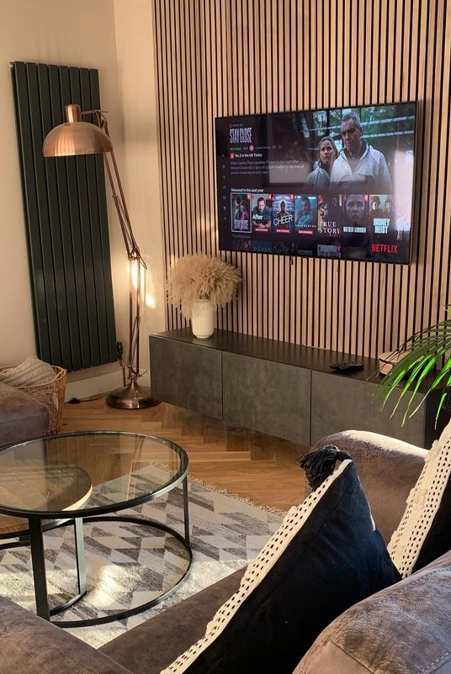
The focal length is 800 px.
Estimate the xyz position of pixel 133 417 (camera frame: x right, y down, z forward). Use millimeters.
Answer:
(-557, 486, 4784)

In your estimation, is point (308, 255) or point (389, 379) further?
point (308, 255)

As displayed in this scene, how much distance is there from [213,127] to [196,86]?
0.91 ft

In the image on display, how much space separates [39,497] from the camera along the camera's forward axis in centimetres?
252

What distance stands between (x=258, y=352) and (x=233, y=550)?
1379 millimetres

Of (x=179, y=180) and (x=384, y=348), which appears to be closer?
(x=384, y=348)

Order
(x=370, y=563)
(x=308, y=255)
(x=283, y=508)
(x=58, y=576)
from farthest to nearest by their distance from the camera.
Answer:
(x=308, y=255)
(x=283, y=508)
(x=58, y=576)
(x=370, y=563)

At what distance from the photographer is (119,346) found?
17.6ft

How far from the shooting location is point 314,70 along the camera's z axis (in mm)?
4020

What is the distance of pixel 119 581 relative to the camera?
282 centimetres

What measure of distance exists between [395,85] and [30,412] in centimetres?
224

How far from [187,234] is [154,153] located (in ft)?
1.93

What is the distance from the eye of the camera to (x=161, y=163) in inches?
196

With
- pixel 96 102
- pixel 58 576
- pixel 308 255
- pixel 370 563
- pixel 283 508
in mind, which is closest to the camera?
pixel 370 563

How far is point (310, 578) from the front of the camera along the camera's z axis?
3.68 feet

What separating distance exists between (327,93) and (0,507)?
2623mm

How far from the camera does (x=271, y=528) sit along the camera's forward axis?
3246 millimetres

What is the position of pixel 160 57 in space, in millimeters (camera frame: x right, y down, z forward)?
(-392, -1679, 4841)

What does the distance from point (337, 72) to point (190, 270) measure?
4.29 ft

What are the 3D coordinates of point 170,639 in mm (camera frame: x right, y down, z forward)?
(-119, 655, 1692)

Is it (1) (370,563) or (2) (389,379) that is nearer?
(1) (370,563)

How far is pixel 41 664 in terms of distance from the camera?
124cm

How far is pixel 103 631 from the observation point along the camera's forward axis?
2528mm
